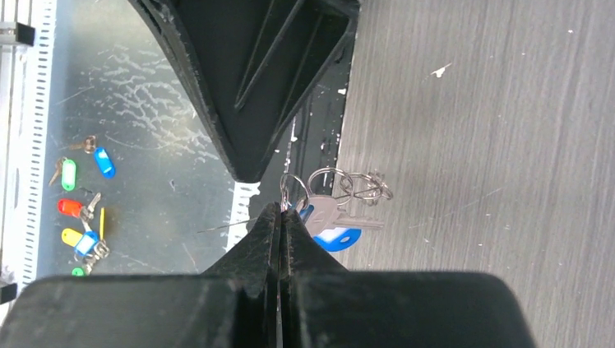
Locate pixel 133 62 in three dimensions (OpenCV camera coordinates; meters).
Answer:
(-0.249, -0.159, 0.493)

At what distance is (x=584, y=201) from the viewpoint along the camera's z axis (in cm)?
37.9

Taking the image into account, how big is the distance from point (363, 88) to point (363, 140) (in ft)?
0.20

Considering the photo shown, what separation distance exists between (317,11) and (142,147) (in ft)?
1.45

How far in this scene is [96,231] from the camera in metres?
0.52

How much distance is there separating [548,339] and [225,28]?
460 millimetres

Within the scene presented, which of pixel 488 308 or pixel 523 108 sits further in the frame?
pixel 523 108

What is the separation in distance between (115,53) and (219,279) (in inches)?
22.39

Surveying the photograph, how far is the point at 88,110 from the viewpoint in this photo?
0.52 meters

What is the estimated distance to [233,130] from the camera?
0.432 ft

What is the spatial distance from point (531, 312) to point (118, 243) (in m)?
0.54

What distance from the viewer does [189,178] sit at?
48.2 cm

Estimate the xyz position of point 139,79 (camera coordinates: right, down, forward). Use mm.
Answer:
(-240, -135, 492)

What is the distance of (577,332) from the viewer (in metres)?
0.39

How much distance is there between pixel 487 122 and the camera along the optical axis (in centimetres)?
39.5

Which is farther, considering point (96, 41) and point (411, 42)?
point (96, 41)

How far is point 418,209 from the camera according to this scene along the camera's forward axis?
1.370ft

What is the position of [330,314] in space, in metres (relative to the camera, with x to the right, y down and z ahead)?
(0.002, 0.013, 0.033)

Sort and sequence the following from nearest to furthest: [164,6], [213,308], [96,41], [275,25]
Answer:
1. [213,308]
2. [164,6]
3. [275,25]
4. [96,41]

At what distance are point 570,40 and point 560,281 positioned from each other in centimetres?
25.1

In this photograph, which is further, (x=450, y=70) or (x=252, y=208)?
(x=252, y=208)

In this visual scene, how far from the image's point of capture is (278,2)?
0.383 feet

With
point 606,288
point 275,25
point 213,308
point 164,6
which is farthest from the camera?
point 606,288
